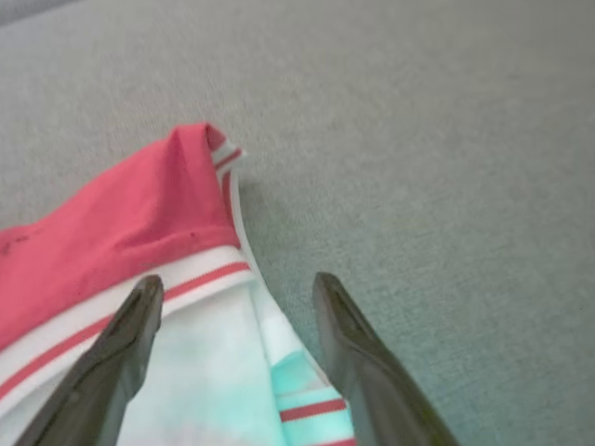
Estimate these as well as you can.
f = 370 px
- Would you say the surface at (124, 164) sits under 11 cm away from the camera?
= No.
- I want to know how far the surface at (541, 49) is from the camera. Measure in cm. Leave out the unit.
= 25
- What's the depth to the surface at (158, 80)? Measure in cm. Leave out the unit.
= 23
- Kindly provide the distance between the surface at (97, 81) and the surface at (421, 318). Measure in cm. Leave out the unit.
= 23
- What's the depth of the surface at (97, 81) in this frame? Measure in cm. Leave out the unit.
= 23
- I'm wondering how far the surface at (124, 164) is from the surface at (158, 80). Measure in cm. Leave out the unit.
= 11
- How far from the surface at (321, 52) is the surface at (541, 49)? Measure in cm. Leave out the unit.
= 13
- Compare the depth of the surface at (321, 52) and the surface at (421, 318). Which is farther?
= surface at (321, 52)
